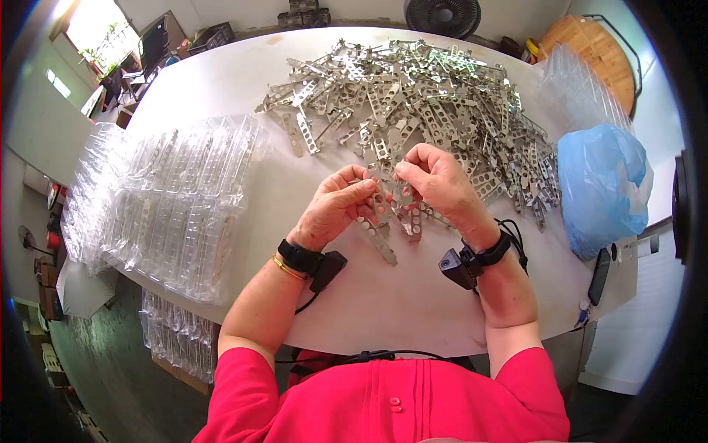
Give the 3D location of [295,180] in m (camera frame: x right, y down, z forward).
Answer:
(-0.093, -0.051, 0.419)

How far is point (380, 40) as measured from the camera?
20.76 inches

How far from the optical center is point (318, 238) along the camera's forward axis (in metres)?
0.33

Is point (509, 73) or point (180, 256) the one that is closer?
point (180, 256)

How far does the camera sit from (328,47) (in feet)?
1.73

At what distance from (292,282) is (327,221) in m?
0.11

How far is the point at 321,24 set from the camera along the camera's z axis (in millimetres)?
1562

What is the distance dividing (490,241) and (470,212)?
0.05 meters

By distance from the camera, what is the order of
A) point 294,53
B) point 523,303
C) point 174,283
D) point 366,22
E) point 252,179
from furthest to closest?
point 366,22 > point 294,53 > point 252,179 > point 174,283 > point 523,303

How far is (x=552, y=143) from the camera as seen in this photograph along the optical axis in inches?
15.16

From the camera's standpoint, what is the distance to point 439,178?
9.87 inches

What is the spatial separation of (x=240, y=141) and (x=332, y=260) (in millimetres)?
275

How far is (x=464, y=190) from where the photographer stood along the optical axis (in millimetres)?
236

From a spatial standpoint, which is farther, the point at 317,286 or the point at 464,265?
the point at 317,286

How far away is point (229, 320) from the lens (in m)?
0.28

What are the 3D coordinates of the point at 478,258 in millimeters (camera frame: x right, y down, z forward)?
(172, 65, 249)

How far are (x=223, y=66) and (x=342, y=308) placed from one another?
0.84 metres

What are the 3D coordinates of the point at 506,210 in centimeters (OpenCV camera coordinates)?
(32.0, 0.5, 36.5)

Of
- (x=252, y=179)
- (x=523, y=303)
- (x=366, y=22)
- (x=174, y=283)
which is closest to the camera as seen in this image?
(x=523, y=303)

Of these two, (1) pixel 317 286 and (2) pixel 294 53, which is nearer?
(1) pixel 317 286

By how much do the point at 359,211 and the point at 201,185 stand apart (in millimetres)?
294

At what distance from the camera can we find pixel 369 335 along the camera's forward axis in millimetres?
328

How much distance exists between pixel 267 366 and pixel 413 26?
1.12 m
